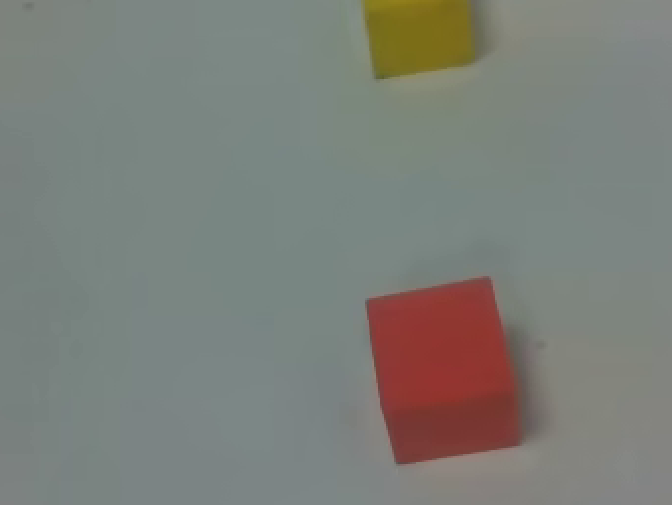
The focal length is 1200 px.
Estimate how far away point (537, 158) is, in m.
0.454
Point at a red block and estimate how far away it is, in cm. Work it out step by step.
Position in the image: (438, 340)
Endpoints: (429, 289), (459, 452)
Apparent span = √((459 - 429)² + (452 - 289)²) = 166 px
Actual span ≈ 5.2 cm
Depth = focal length · actual span / apparent span = 1200 · 5.2 / 166 = 37.6 cm
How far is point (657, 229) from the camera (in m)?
0.427
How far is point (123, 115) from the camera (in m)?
0.499
